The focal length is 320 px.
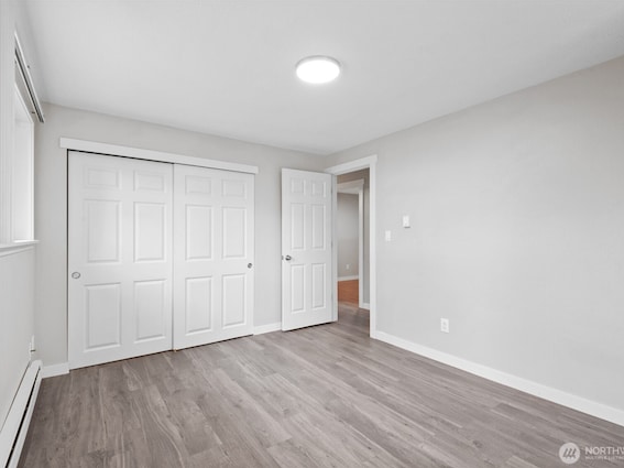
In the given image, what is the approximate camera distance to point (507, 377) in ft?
8.56

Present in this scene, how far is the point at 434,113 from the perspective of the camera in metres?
3.07

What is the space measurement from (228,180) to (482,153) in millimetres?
2651

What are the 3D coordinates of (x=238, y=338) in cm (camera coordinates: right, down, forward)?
(-88, 124, 375)

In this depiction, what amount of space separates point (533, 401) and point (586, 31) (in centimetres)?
247

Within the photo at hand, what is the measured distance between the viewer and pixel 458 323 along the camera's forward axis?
9.75 feet

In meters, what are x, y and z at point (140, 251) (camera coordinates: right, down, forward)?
(-1.73, 0.18, 3.17)

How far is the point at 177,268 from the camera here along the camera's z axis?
11.1 feet

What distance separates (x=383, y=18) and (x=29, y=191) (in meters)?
2.96

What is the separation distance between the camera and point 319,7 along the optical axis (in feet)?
5.43

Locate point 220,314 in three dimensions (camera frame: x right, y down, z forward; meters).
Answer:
(-1.06, 0.93, 3.66)

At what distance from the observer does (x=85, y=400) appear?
2325 millimetres

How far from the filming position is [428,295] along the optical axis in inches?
127

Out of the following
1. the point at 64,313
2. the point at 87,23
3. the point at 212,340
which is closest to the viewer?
the point at 87,23

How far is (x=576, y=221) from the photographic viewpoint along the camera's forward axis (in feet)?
7.48

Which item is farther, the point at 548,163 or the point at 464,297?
the point at 464,297

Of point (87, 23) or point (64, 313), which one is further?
point (64, 313)

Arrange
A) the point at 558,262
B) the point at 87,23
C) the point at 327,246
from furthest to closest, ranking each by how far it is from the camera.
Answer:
the point at 327,246 > the point at 558,262 > the point at 87,23

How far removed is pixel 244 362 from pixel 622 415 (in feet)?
9.25

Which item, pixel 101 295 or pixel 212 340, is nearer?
pixel 101 295

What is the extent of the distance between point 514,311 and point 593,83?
1.74 m

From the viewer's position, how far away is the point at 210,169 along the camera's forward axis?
360 cm

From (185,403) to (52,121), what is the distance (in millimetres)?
2646
